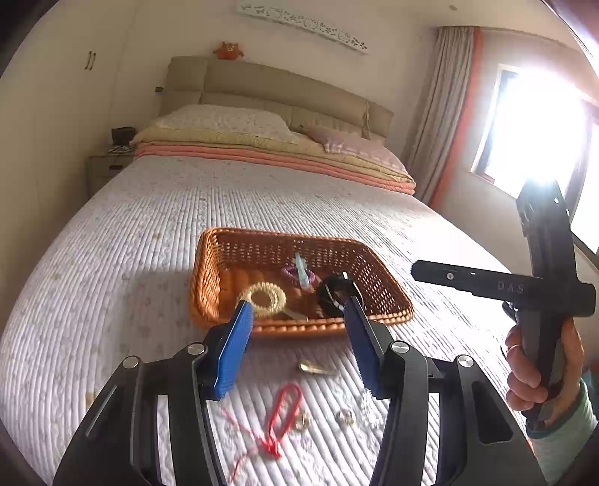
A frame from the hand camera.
How far from the camera would you say the light blue hair clip located at (302, 271) is? Round it. Spell it out. Answer: Thirty-five centimetres.
Please identify which of the headboard located at (277, 86) and pixel (313, 230) is nearest the camera. Answer: Pixel (313, 230).
how far away is the quilted bed located at (150, 232) from the camera in this shot
Round it. Spell it out. Answer: Thirty-eight centimetres.
